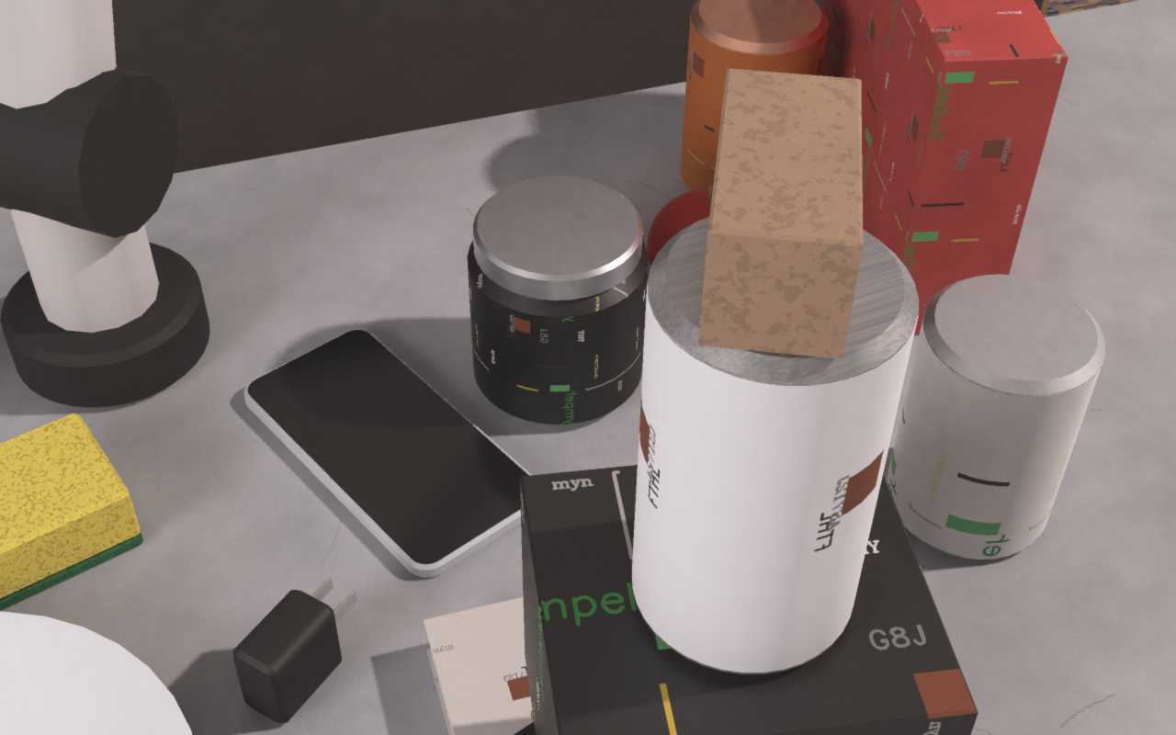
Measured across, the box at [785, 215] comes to 33 millimeters.
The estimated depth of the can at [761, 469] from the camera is 352 millimeters.
